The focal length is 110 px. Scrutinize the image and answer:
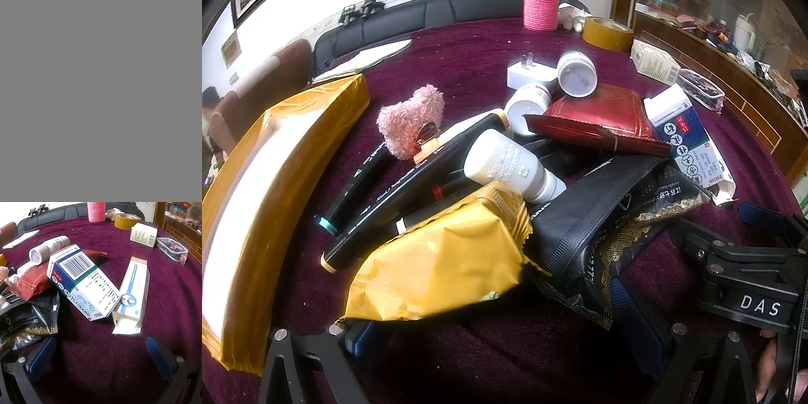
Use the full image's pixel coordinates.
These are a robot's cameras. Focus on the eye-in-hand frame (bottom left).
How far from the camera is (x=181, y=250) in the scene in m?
0.186

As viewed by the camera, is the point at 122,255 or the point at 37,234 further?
the point at 37,234

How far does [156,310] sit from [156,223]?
164.2 cm

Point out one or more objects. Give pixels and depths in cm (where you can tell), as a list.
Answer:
- pale box (143,234): 22.4 cm
- clear case (171,248)
- blue-white box (80,282): 9.0 cm
- pink-knitted flask (96,208)
- long carton (133,295): 12.0 cm
- tape roll (125,220): 29.3 cm

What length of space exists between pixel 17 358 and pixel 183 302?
25.4 cm

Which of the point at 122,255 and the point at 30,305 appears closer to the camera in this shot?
the point at 30,305

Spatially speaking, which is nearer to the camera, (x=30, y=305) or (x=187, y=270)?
(x=30, y=305)

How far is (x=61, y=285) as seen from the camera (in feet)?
0.327

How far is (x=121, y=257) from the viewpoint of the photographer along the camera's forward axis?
19.9 centimetres

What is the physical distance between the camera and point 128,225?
0.308 m

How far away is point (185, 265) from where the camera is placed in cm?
19.9

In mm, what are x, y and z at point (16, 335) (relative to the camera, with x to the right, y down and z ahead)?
(-103, 38, 94)

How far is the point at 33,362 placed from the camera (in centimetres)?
5.9

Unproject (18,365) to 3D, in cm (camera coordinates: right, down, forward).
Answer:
(-6.2, 4.6, 5.0)

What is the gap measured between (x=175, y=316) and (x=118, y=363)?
0.100 metres

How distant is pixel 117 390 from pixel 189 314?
0.472ft

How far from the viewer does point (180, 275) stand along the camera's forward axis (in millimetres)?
174

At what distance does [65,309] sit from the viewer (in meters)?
0.131
